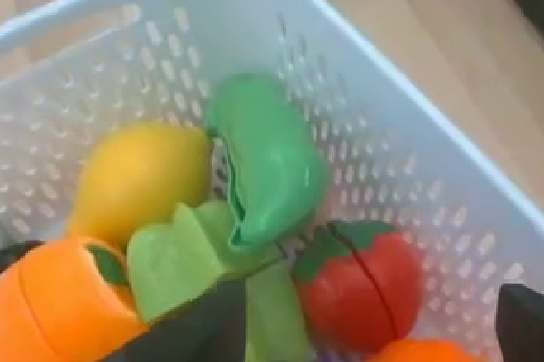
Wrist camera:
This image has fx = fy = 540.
After a quarter turn to the right, which edge would the lemon be closer to, the bottom or top?
top

Is the strip of image to the left of the lemon wider than the strip to its right?
no

